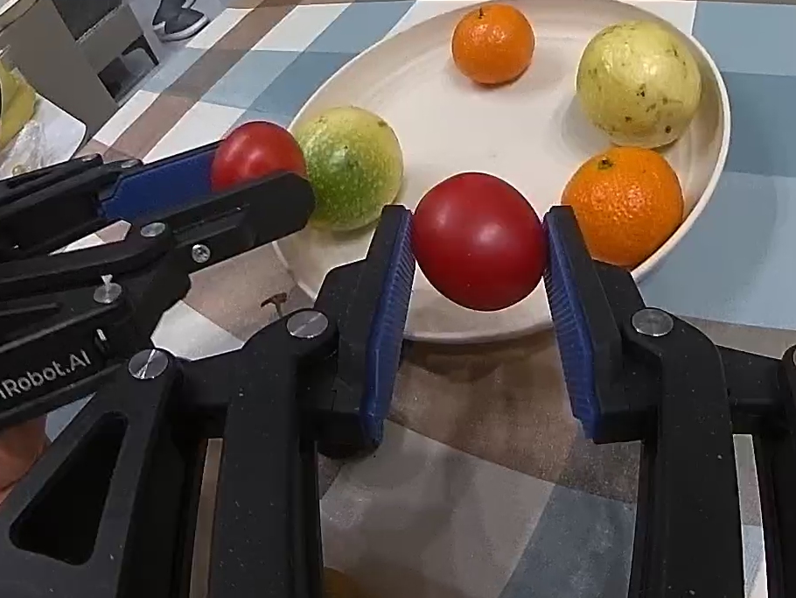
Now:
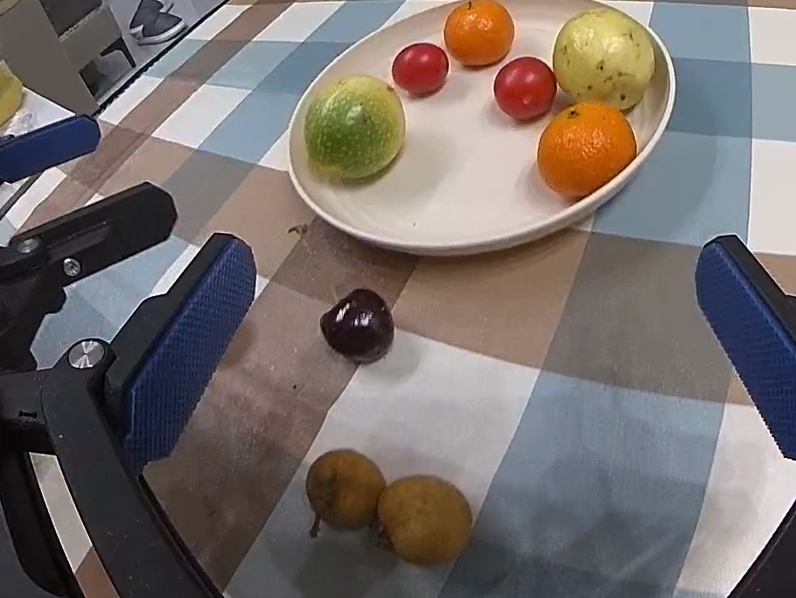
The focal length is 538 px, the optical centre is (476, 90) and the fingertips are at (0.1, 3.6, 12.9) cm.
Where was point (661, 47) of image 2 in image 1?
[709, 62]
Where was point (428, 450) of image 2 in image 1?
[421, 571]
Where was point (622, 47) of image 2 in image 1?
[666, 68]
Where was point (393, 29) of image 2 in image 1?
[400, 37]
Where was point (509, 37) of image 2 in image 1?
[527, 50]
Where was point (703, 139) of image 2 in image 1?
[763, 181]
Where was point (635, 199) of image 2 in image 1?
[681, 262]
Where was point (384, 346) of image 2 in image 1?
[372, 444]
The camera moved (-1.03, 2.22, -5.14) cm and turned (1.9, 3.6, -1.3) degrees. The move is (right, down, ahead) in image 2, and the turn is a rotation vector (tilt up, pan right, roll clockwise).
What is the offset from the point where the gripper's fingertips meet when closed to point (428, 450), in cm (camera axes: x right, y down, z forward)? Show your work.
Same point in image 1: (421, 571)
Lens distortion: too large to triangulate
Depth by eye ≈ 16.1 cm
Right of the camera ≈ -1.7 cm
Down from the camera ≈ 12.9 cm
From the fingertips = (right, down, depth) − fingertips = (-1.7, 12.9, 16.1) − (0.1, 3.6, 12.9) = (-1.8, 9.3, 3.2) cm
Between the fingers? no
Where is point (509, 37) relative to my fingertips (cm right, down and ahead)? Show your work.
Same point in image 1: (527, 50)
Lens distortion: small
Corrected for the turn = (527, 50) rotated by (-1.9, -3.6, 1.3) degrees = (494, 69)
Disparity in y = 69 − 37 = 32 px
Pixels from centre = 69 − 90 = -21 px
Depth = (focal length × move down − pixels from centre × move ahead) ÷ disparity = (538 × 2.22 − (-21) × (-5.14)) ÷ 32 = (1194.36 − 107.94) ÷ 32 = 1086.42 ÷ 32 = 34.0 cm
Right of the camera = (x − centre x) × depth ÷ focal length = (509 − 476) × 34.0 ÷ 538 = 2.1 cm
Down from the camera = (y − centre y) × depth ÷ focal length = (37 − 90) × 34.0 ÷ 538 = -3.3 cm
From the fingertips = (right, down, depth) − fingertips = (2.1, -3.3, 34.0) − (0.1, 3.6, 12.9) = (2.0, -6.9, 21.1) cm
Between the fingers? no
